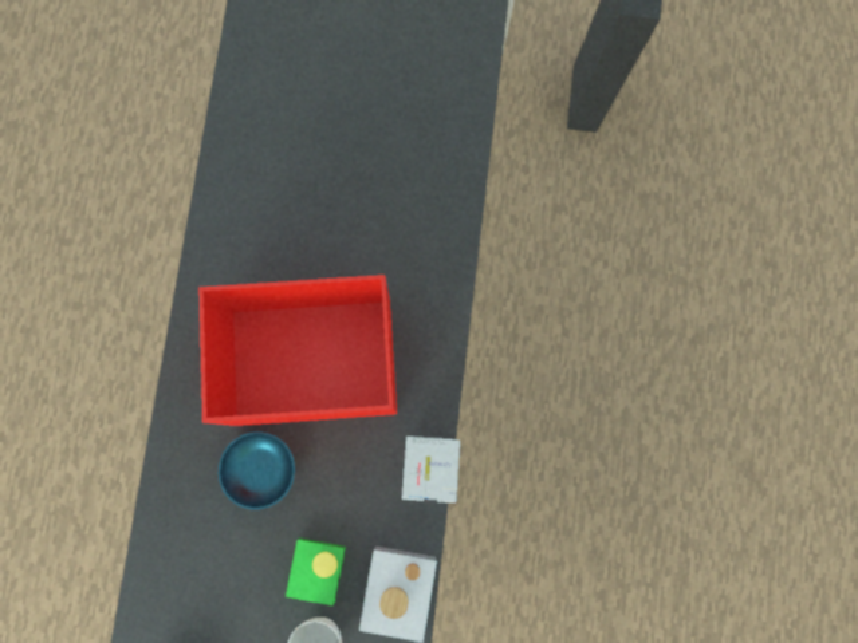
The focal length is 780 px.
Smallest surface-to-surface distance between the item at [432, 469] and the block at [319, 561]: 13.4 centimeters
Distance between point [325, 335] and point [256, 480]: 26.1 centimeters
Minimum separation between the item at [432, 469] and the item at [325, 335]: 4.4 centimeters
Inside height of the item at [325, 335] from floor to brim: 19.0 centimeters
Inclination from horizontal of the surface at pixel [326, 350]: 0°
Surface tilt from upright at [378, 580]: 90°
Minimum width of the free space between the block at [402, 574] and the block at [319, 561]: 4.8 centimeters
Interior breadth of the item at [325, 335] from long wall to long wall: 18.3 centimeters
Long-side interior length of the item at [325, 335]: 25.8 centimeters
